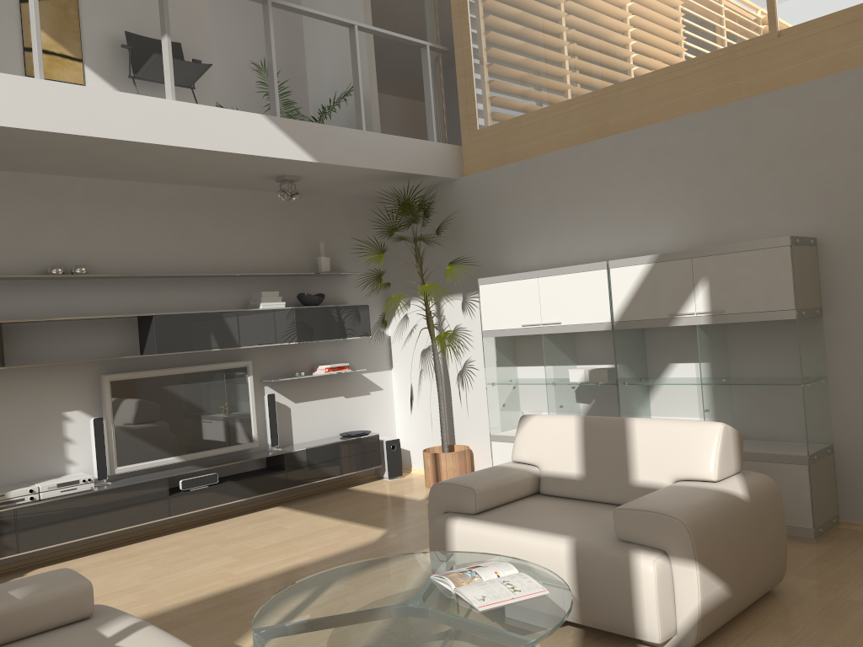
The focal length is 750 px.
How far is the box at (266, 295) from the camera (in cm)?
633.5
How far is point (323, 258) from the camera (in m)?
6.76
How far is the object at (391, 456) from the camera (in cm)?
710.1
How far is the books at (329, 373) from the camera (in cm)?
677.7
